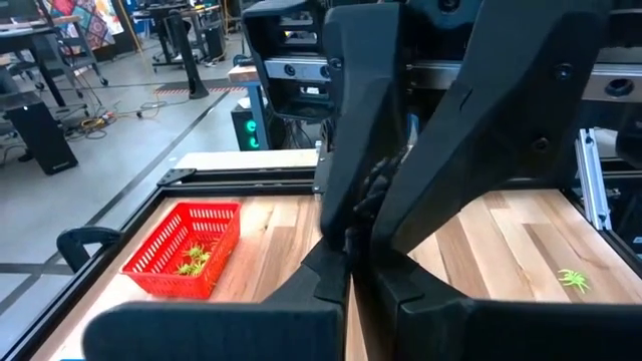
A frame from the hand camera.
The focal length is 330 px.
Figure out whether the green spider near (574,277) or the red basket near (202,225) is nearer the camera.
green spider
